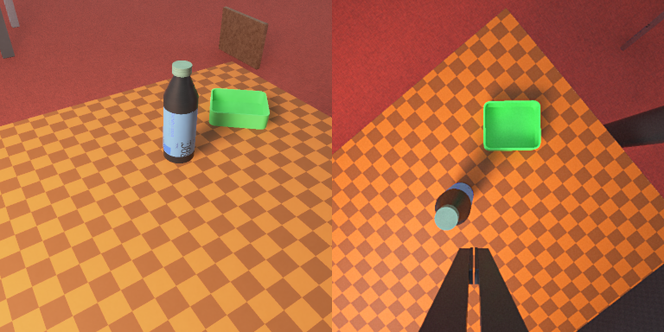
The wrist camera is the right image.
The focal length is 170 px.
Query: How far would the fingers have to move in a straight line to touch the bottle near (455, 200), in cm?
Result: That's about 15.4 centimeters.
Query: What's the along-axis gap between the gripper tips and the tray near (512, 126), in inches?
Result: 11.2 inches more.
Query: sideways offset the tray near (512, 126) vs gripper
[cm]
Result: 8.5 centimeters right, more or less.
